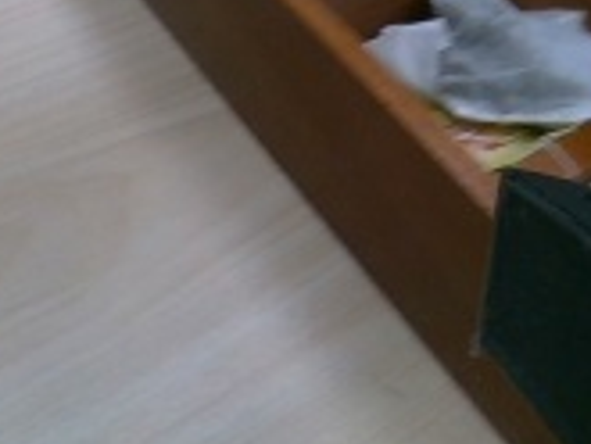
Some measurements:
Operator: Can you measure the spot at pixel <141, 159> to the spot at pixel <349, 5>? Give it in cm.
Robot: around 6.6 centimeters
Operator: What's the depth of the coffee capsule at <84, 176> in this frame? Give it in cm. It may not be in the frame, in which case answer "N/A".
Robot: N/A
